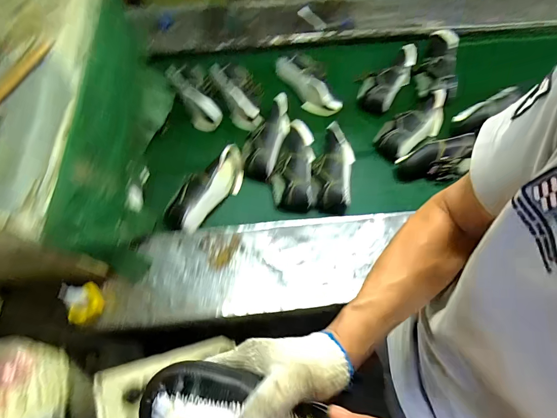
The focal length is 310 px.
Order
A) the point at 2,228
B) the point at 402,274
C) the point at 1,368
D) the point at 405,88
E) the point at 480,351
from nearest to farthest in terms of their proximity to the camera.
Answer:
the point at 480,351
the point at 402,274
the point at 2,228
the point at 1,368
the point at 405,88

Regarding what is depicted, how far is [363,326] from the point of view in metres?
0.316

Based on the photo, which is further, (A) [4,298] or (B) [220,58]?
(B) [220,58]

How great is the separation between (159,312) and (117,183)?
352 mm

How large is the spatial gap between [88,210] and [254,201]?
43.9cm

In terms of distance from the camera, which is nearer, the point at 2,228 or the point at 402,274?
the point at 402,274

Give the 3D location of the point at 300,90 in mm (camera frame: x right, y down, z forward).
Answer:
(79, -427, 1125)

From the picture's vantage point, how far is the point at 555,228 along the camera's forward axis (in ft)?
0.700

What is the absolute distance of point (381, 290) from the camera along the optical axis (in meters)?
0.341

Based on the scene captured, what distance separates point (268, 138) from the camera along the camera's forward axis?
94.7 centimetres

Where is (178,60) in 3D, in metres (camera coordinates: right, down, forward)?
(-0.372, -0.552, 1.147)

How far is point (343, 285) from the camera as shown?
0.803 metres

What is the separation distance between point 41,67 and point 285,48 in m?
0.835

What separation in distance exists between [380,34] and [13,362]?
154.2cm

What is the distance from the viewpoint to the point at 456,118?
1.034 metres

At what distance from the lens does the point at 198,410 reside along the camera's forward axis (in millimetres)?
230

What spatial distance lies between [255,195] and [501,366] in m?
0.756

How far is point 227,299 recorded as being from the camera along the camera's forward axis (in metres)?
0.773

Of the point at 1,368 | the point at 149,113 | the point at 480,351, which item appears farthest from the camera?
the point at 149,113

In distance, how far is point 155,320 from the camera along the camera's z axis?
2.422 feet

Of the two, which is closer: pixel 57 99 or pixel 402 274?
pixel 402 274

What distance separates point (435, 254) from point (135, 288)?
0.695 meters

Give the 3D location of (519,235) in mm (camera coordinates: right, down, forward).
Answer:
(182, 21, 239)
